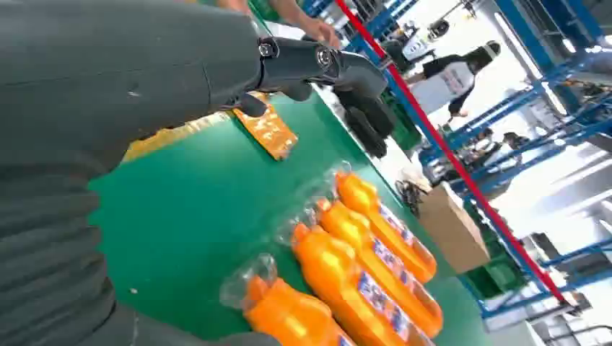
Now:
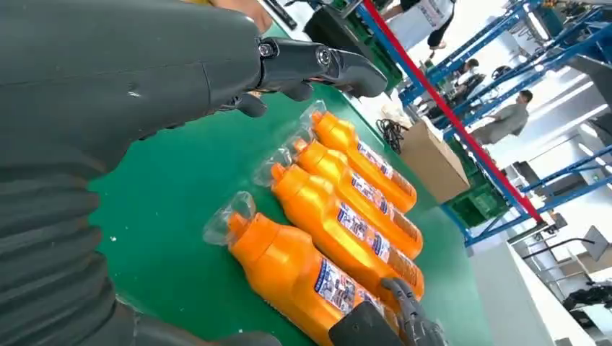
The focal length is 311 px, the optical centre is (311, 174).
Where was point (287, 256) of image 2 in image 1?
[305, 329]
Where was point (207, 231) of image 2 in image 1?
[224, 292]
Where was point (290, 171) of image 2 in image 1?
[313, 233]
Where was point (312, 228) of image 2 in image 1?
[331, 297]
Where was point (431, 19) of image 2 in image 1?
[452, 87]
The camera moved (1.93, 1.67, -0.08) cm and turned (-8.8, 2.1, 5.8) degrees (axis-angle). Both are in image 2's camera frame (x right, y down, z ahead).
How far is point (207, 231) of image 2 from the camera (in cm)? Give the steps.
Same point in image 1: (224, 292)
Lens distortion: small
Without the rotation = (224, 292) rotated by (8.8, -2.1, -5.8) degrees = (226, 249)
Disparity in x = 226 - 207 = 19 px
Pixels from centre = 226 - 311 = -85 px
Depth = (focal length × move right - pixels from centre × move ahead) / disparity = (311 × 1.93 - (-85) × (-0.08)) / 19 = (600.23 - 6.8) / 19 = 593.43 / 19 = 31.2 cm
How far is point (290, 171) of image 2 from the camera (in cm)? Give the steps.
Same point in image 1: (313, 233)
Lens distortion: small
Without the rotation = (313, 233) rotated by (8.8, -2.1, -5.8) degrees = (305, 185)
Disparity in x = 305 - 290 = 15 px
Pixels from centre = 305 - 311 = -6 px
Depth = (focal length × move right - pixels from centre × move ahead) / disparity = (311 × 1.93 - (-6) × (-0.08)) / 15 = (600.23 - 0.48) / 15 = 599.75 / 15 = 40.0 cm
